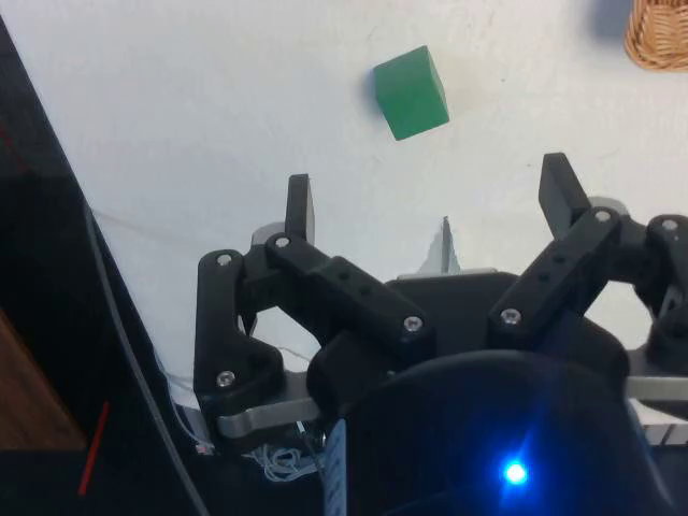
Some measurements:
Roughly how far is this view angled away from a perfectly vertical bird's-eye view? 45 deg.
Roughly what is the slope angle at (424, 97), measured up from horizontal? 2 deg.
